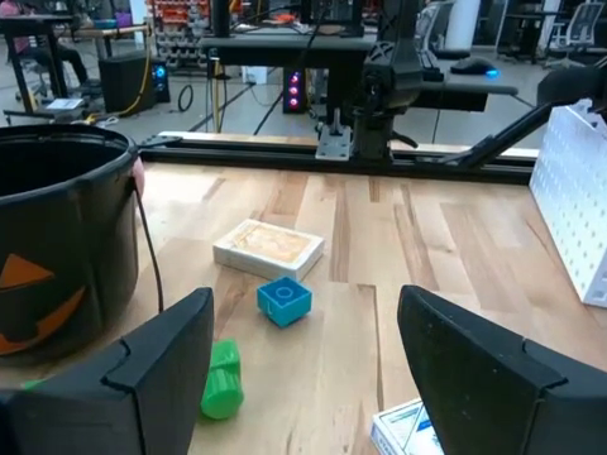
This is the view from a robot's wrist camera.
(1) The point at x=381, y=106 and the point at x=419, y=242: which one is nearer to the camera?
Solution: The point at x=419, y=242
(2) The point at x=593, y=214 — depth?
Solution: About 37 cm
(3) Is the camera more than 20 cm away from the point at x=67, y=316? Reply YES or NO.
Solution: YES
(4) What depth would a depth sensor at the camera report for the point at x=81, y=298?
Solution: About 26 cm
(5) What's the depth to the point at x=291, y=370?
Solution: About 29 cm
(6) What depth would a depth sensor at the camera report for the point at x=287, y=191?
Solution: About 57 cm
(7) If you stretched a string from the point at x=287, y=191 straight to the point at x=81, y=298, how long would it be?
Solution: About 35 cm
